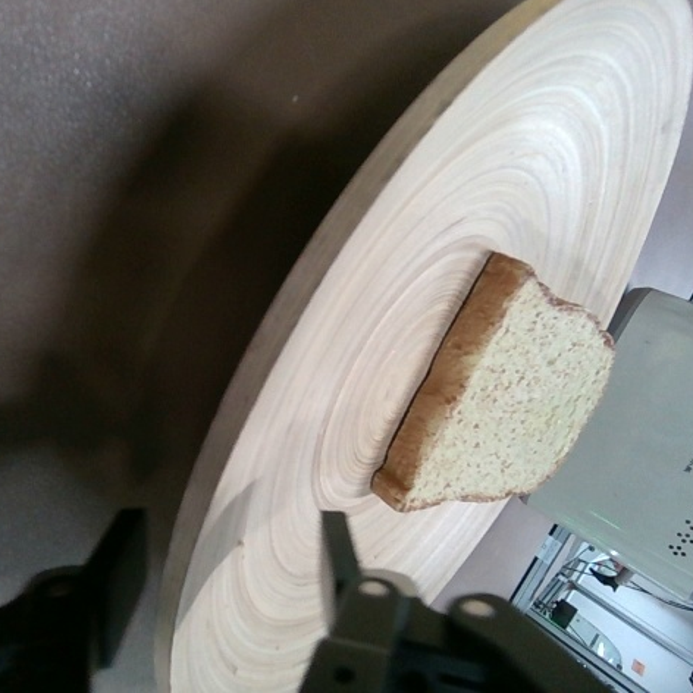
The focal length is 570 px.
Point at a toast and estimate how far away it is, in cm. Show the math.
Location: (513, 392)
Edge pixels: (446, 501), (560, 299)
Size in pixels = √((560 − 446)² + (501 − 299)²) = 232 px
Actual size ≈ 10.5 cm
Depth = focal length × actual size / size in pixels = 570 × 10.5 / 232 = 25.8 cm
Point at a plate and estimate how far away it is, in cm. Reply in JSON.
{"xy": [381, 356], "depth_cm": 20.6}
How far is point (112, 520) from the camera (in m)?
0.158
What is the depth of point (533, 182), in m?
0.212
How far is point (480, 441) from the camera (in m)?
0.263
